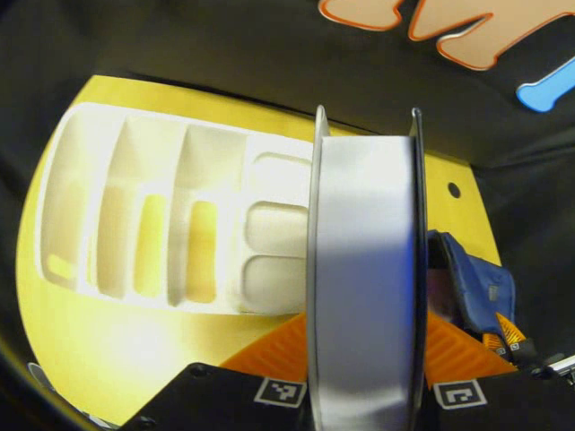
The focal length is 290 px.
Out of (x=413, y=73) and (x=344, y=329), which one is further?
(x=413, y=73)

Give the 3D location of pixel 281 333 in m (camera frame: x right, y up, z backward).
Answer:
(-0.006, -0.056, -0.113)

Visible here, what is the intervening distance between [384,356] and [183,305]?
408mm

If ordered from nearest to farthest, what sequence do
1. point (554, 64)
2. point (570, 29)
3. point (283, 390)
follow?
point (283, 390) → point (570, 29) → point (554, 64)

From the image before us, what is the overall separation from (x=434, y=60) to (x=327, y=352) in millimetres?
480

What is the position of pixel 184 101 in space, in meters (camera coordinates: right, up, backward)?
(-0.233, 0.255, -0.537)

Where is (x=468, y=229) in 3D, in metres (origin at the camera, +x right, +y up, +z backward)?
(0.465, -0.052, -0.641)

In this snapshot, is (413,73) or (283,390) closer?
(283,390)

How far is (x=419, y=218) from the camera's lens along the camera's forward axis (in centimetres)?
8.3

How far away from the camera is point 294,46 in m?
0.367

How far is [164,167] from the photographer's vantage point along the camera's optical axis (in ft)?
1.344

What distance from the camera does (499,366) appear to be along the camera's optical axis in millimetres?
66

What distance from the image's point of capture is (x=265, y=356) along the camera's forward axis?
0.319 ft

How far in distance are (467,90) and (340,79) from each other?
9.80 inches

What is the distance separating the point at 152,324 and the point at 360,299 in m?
0.424

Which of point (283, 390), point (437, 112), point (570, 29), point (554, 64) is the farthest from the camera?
point (437, 112)

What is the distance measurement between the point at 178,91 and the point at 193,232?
13.21 inches

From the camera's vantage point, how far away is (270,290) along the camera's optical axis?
0.326m

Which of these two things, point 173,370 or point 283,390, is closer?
point 283,390

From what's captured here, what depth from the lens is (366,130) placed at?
0.618 m

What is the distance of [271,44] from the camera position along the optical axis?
367mm

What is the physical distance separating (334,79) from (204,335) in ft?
1.719

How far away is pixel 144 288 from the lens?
0.410 m
